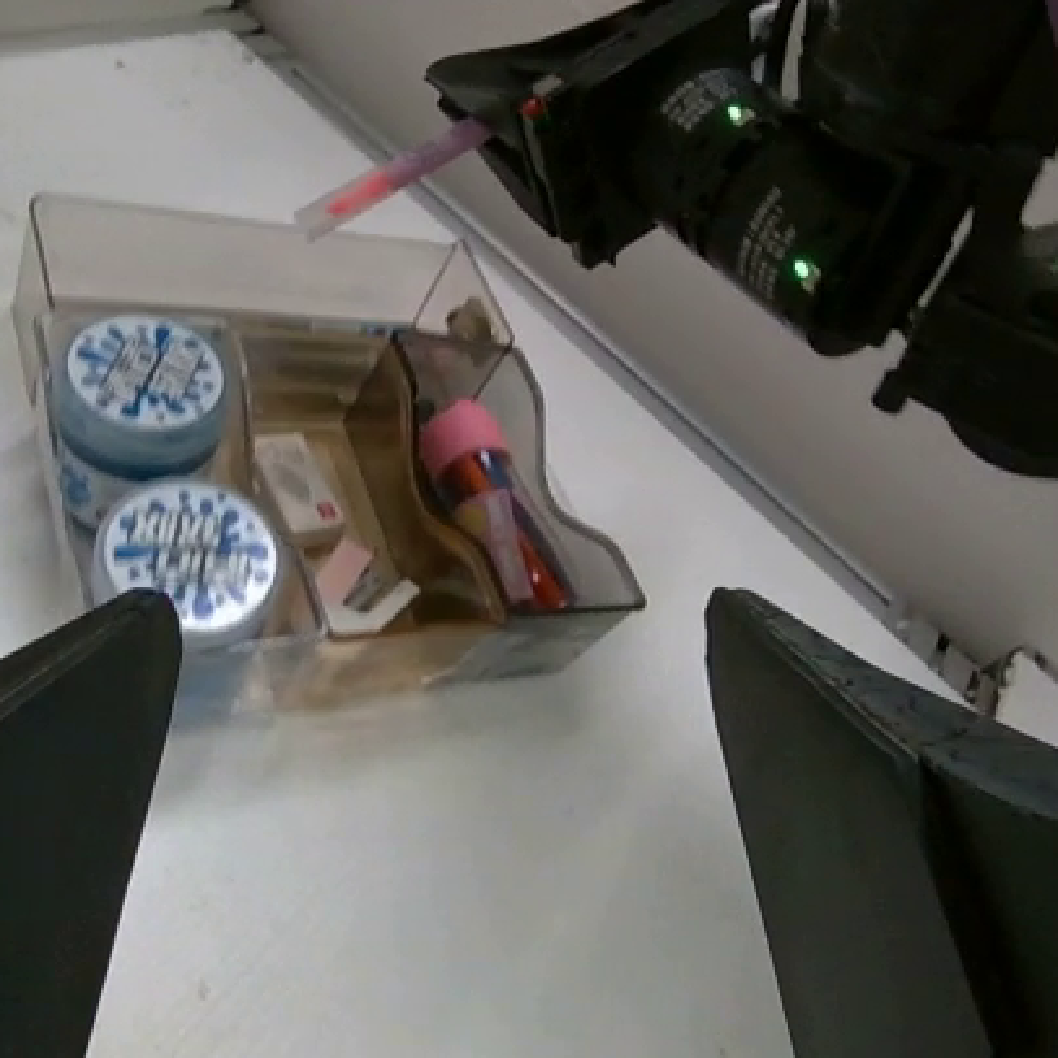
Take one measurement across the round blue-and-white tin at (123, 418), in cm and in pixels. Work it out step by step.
Real span ≈ 6.3 cm
Edges: (54, 426), (228, 408)
Span in pixels = √((228 - 54)² + (426 - 408)²) = 175 px
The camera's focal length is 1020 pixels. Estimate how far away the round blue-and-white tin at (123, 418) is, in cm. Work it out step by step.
Distance = focal length × real span / span in pixels = 1020 × 6.3 / 175 = 36.7 cm
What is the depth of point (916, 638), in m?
0.668
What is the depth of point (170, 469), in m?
0.384
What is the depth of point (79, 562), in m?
0.348
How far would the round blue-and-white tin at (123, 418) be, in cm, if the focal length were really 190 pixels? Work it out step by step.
Distance = focal length × real span / span in pixels = 190 × 6.3 / 175 = 6.8 cm
